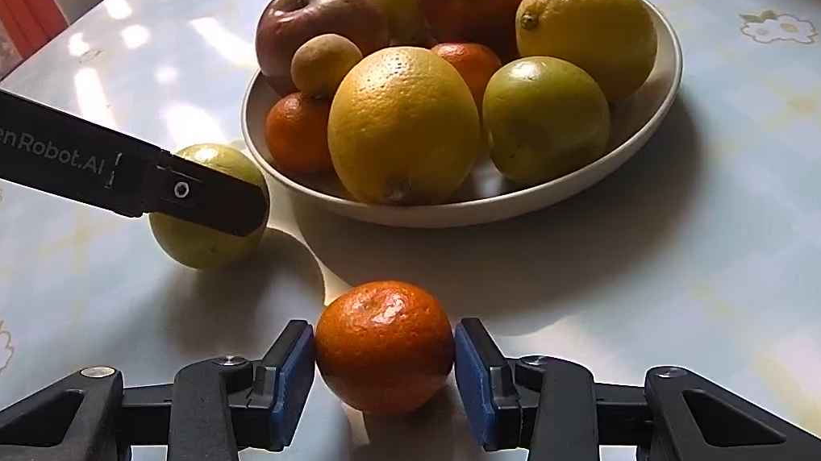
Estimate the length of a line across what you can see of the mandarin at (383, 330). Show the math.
True span ≈ 3.2 cm
Endpoints: (380, 281), (389, 416)
Span in pixels = √((389 - 380)² + (416 - 281)²) = 135 px
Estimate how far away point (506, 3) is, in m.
0.26
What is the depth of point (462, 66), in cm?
24.3
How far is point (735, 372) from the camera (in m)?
0.15
